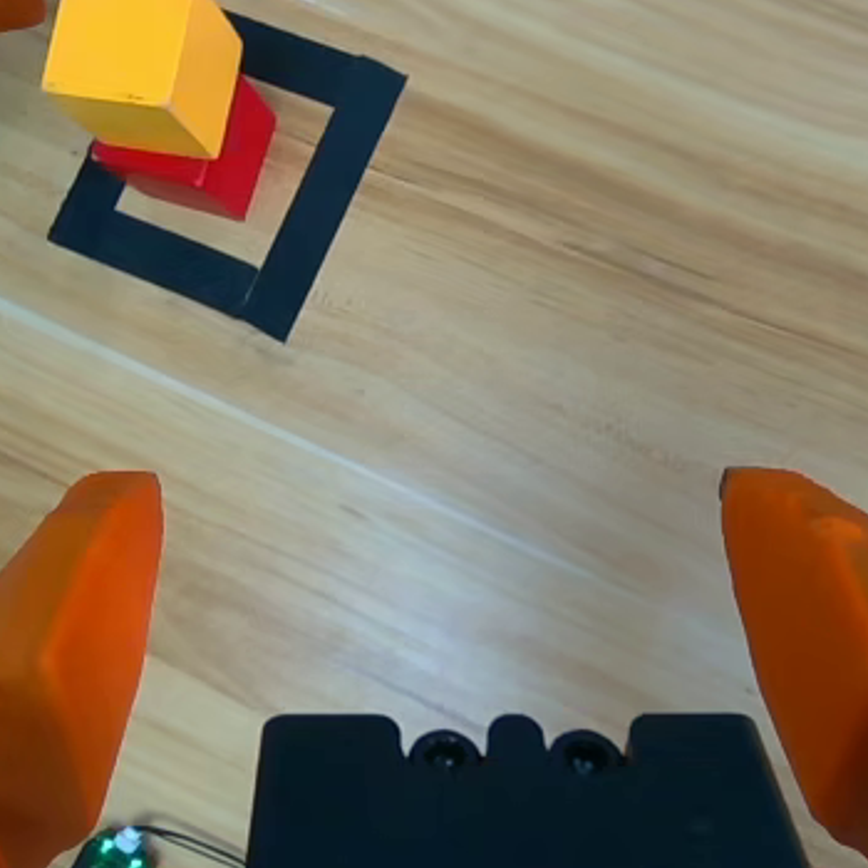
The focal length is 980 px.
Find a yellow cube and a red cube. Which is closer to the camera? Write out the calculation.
Yellow cube: at (142, 63), depth ≈ 26.7 cm
Red cube: at (219, 187), depth ≈ 31.8 cm
Compare the depths: 26.7 < 31.8
Closer to the camera: yellow cube
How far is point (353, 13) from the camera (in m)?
0.342
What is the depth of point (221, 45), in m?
0.286
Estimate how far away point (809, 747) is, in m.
0.117
